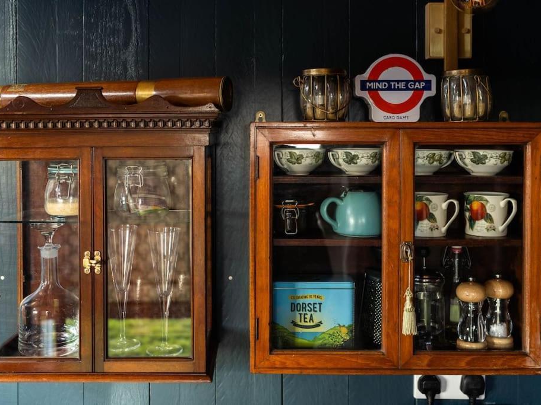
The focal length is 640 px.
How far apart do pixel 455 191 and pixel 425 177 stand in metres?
0.10

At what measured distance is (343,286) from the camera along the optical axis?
1758 mm

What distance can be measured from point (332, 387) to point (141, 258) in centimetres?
74

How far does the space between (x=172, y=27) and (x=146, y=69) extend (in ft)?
0.49

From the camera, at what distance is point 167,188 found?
1.69 meters

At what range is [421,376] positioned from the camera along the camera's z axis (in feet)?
6.48

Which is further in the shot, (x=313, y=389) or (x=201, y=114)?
(x=313, y=389)

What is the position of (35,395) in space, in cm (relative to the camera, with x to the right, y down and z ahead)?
(-74, 61, 201)

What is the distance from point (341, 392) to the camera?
6.57ft

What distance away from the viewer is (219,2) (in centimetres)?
195

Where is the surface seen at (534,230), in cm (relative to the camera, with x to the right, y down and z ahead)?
(69, 7, 168)

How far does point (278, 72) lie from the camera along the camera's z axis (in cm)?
195

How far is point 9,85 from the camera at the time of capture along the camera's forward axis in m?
1.89

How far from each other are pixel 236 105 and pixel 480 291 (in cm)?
88

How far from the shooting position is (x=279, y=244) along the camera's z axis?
1713 millimetres

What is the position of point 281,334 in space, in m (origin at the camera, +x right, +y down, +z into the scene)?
(0.03, 0.36, 1.74)

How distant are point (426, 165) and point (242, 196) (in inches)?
22.4

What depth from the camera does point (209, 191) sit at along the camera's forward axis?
1.76 m

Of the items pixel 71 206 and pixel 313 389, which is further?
pixel 313 389

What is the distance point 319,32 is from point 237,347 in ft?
3.28
